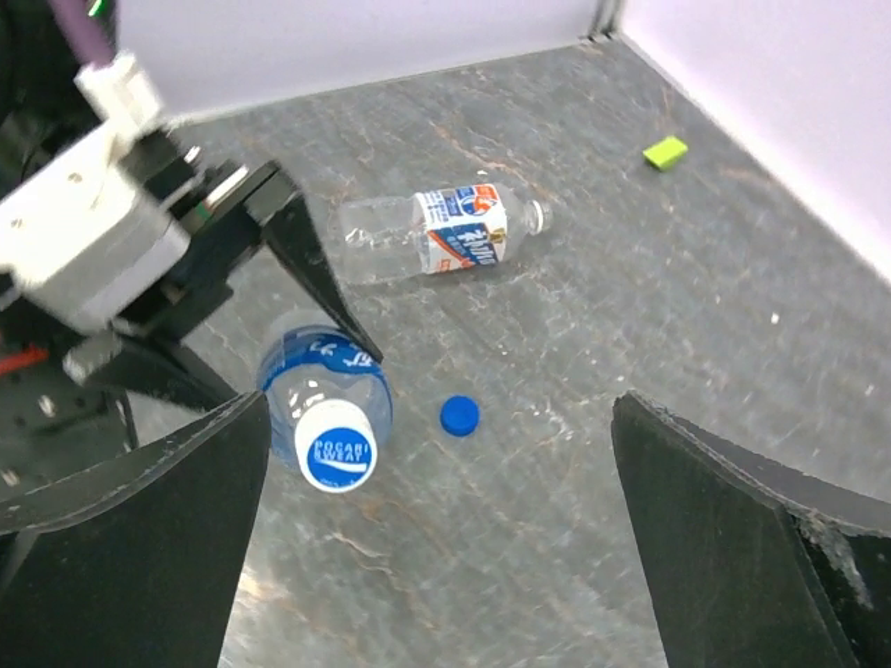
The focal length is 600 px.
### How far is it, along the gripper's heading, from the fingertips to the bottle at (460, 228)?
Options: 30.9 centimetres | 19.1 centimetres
30.9 centimetres

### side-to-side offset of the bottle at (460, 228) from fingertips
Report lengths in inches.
0.5 inches right

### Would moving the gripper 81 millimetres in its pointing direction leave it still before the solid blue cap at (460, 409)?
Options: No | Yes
Yes

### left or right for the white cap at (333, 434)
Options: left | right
left

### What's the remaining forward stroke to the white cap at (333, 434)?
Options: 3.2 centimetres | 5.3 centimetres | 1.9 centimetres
3.2 centimetres

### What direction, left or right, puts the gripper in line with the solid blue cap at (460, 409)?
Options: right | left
right

